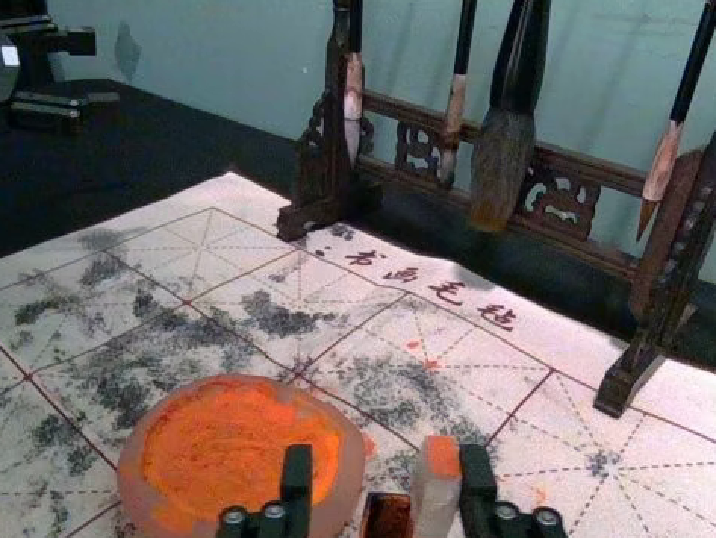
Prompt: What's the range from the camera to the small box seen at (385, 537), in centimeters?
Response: 20.5 cm.

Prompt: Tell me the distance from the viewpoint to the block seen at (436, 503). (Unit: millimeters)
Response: 173 mm.

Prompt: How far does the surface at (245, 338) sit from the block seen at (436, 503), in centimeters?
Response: 19.2 cm.

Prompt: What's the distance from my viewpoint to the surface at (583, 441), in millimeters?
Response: 278 mm.

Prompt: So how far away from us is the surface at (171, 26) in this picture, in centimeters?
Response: 70.3 cm.

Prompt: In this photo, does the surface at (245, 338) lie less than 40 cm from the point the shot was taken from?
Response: Yes.

